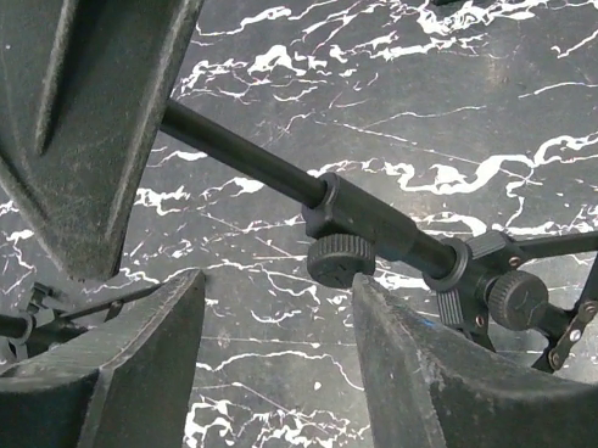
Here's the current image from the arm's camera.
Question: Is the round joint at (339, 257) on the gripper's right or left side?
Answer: right

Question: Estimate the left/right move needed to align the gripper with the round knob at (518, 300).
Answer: Estimate: 9.2cm right.

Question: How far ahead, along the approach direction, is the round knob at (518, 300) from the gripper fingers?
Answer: 1.3cm more.

